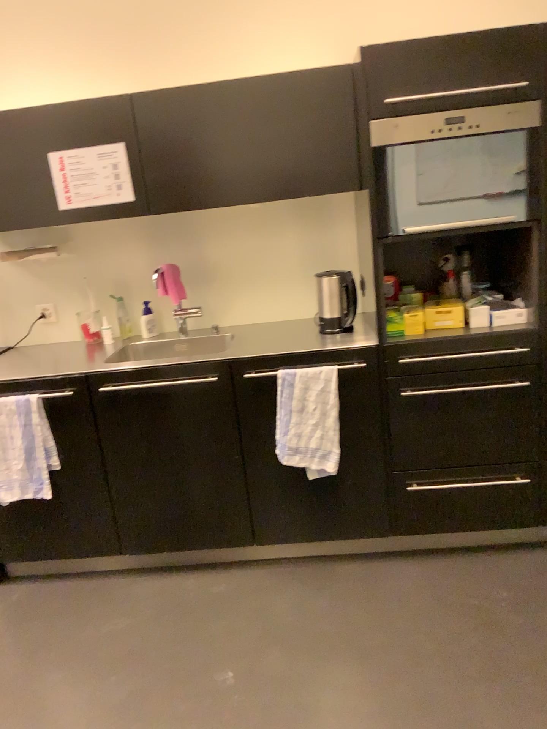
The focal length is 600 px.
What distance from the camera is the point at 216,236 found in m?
2.73

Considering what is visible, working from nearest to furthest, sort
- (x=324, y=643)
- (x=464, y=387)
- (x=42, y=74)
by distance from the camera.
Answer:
1. (x=324, y=643)
2. (x=464, y=387)
3. (x=42, y=74)

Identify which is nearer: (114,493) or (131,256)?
(114,493)

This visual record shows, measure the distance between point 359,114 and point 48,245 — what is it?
5.10ft

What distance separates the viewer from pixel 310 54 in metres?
2.49

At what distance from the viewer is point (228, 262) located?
2760 mm

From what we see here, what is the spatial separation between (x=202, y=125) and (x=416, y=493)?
5.30 feet

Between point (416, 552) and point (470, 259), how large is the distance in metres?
1.22

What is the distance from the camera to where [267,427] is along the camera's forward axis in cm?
230

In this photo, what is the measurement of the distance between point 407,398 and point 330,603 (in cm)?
79

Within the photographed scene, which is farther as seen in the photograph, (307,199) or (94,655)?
(307,199)

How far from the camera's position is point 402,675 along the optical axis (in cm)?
183

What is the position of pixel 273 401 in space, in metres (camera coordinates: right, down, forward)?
(0.00, 0.17, 2.26)

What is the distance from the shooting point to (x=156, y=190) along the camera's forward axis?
2352mm

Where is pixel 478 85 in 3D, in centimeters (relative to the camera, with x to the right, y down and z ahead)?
(66, -87, 194)

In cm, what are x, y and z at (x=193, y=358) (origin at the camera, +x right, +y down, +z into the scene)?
(-30, 1, 231)

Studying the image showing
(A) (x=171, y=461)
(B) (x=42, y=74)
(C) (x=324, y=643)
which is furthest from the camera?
(B) (x=42, y=74)

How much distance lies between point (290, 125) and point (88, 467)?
5.03 feet

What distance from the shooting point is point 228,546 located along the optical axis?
96.8 inches

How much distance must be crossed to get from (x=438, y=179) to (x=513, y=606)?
1.48 metres

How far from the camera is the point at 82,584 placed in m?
2.47

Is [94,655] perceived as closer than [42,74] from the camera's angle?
Yes

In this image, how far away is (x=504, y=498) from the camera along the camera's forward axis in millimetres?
2318
